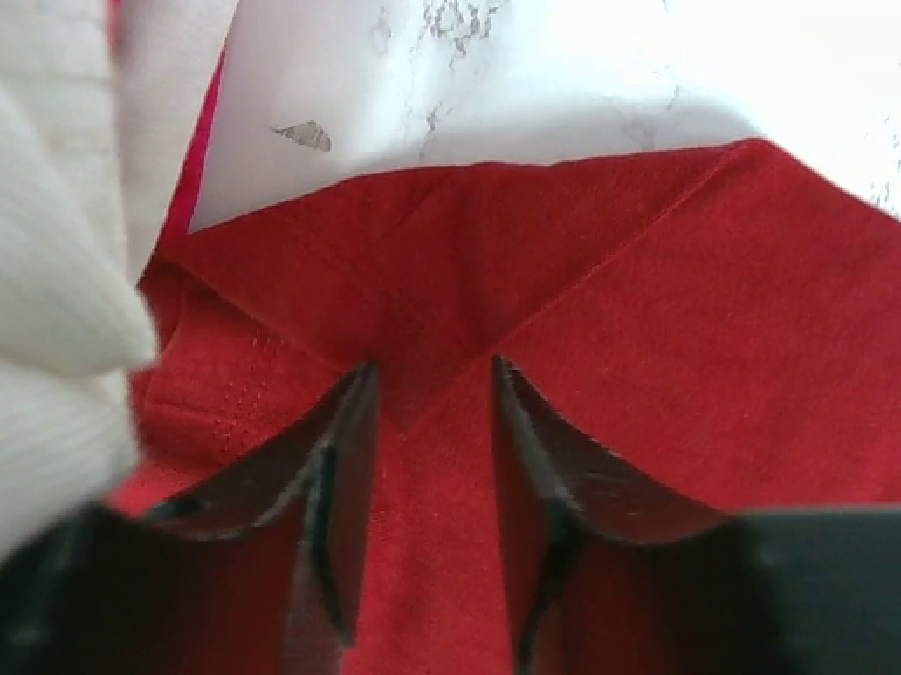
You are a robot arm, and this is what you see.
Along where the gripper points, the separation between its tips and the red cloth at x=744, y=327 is 0.7 inches.
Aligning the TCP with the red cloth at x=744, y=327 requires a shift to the right.
